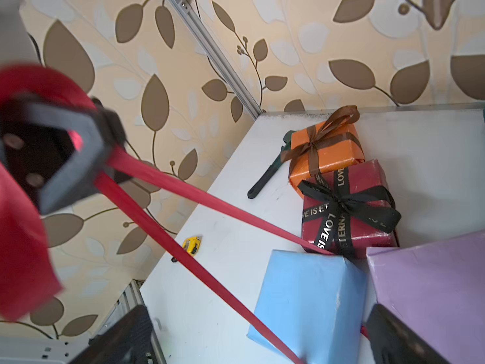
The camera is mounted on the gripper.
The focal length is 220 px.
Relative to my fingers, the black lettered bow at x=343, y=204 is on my right.
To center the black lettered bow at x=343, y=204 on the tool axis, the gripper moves 137 mm right and 82 mm down.
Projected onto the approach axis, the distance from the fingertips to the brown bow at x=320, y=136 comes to 401 mm.
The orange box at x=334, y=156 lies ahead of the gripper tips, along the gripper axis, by 343 mm.
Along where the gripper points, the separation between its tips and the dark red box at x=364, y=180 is 267 mm.
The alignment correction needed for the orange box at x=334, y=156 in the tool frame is 147 mm right and 43 mm down.
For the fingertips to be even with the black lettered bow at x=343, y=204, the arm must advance 242 mm.
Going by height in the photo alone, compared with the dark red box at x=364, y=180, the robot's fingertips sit lower.
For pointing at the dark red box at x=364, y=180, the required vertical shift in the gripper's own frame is down.
